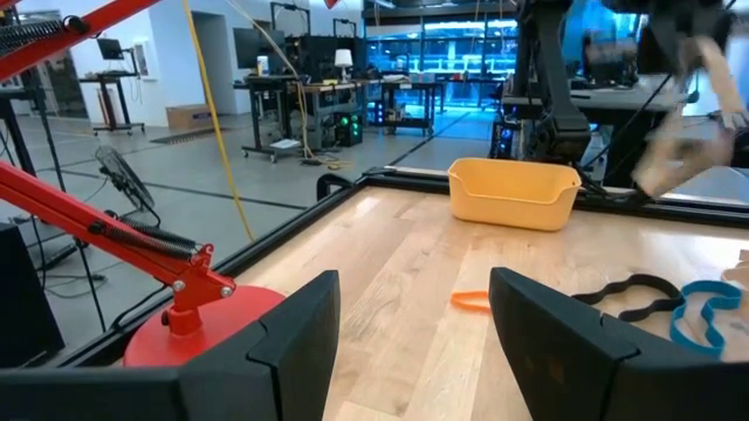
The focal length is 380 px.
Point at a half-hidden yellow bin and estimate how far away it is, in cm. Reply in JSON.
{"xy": [523, 183], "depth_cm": 69.1}
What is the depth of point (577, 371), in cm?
6.7
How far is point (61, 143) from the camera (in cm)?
478.2
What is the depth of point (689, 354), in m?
0.06
